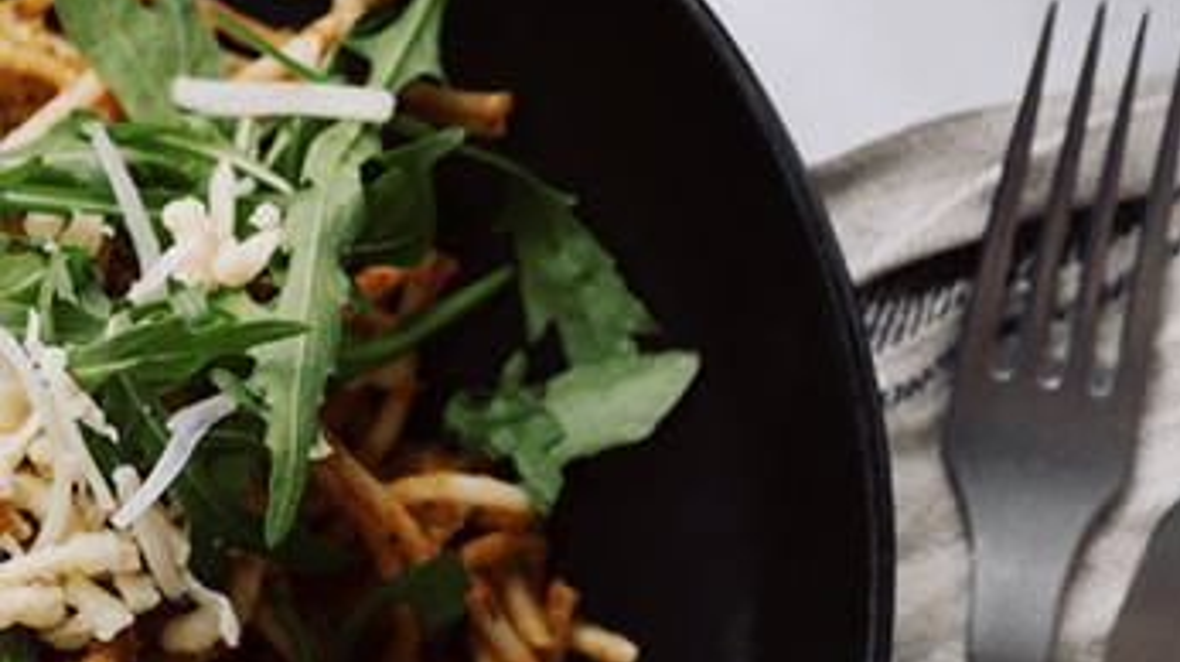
quick check: the arugula leaf seen at x=315, y=319 or the fork tine seen at x=1154, y=237 closer to cam?
[A] the fork tine
[B] the arugula leaf
B
Camera-to-shredded white cheese seen at x=284, y=100 range?
[A] 12 inches
[B] 31 inches
[C] 19 inches
[D] 7 inches
A
Tell me how far it is between the arugula leaf seen at x=315, y=319 and the fork tine seen at x=1154, y=237.
[A] 19 inches
[B] 4 inches
[C] 9 inches
[D] 2 inches
B
How far does the camera sit from the spot at pixel x=939, y=390?
[A] 13 inches
[B] 6 inches
A
Find the depth of the spot at pixel x=649, y=356.
[A] 12 inches
[B] 23 inches
A
Compute the depth of the spot at pixel x=523, y=435 in camera coordinates.
[A] 22 inches
[B] 12 inches
B
